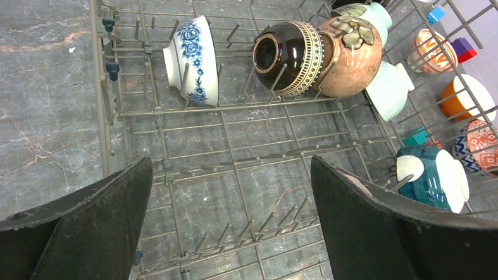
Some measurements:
How far should the hand move laterally to line up with the bowl near (191, 48)? Round it.
=> 5 cm left
Would the hand remain short of the bowl near (191, 48) following a 30 cm forward move along its axis? Yes or no?
=> No
